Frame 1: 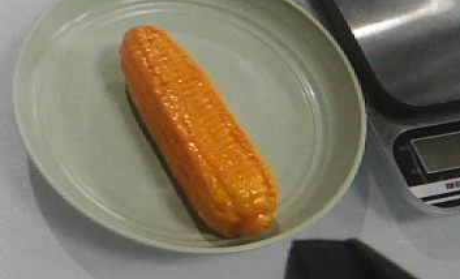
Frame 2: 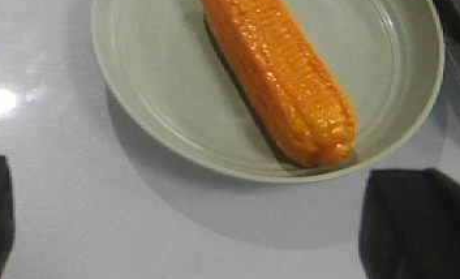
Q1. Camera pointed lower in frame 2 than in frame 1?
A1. Yes.

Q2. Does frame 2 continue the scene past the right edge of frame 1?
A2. No.

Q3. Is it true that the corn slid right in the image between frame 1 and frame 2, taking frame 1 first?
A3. Yes.

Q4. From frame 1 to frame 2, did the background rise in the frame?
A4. Yes.

